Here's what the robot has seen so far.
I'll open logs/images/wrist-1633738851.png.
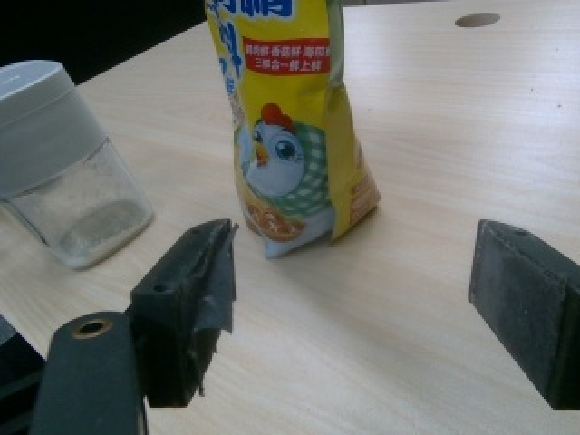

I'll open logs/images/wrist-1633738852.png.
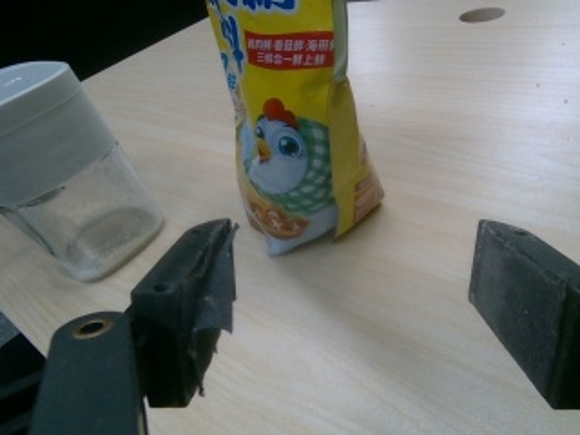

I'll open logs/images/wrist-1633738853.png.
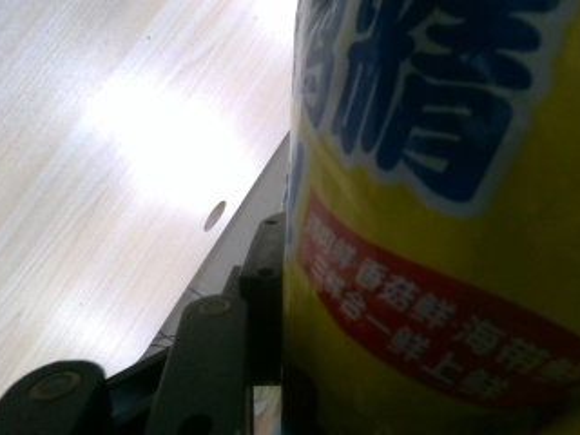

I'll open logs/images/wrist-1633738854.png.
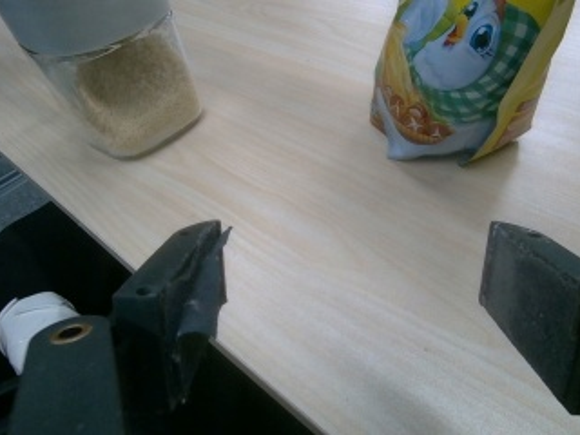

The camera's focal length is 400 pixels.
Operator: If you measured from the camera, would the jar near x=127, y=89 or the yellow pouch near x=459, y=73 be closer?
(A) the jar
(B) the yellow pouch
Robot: (B)
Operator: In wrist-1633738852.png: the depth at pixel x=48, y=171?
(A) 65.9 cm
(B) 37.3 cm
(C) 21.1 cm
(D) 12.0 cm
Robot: (C)
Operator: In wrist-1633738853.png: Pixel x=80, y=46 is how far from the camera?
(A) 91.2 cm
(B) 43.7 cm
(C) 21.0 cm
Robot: (C)
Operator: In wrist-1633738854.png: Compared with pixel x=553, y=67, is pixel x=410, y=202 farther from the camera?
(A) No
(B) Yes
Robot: (A)
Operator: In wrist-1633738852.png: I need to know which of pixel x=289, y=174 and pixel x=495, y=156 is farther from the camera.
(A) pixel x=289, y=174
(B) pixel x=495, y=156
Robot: (B)
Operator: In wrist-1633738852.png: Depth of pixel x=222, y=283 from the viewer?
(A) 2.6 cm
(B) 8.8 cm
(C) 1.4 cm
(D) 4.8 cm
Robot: (B)
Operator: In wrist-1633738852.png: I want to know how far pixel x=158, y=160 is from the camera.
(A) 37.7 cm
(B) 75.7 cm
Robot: (A)
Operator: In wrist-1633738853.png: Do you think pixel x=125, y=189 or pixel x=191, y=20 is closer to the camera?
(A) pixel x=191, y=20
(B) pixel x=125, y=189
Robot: (A)
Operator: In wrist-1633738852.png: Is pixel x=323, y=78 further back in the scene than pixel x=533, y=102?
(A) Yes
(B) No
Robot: (B)
